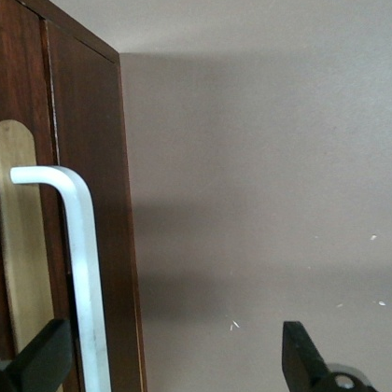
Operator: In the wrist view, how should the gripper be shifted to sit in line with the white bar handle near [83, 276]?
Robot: 40 mm to the left; 32 mm up.
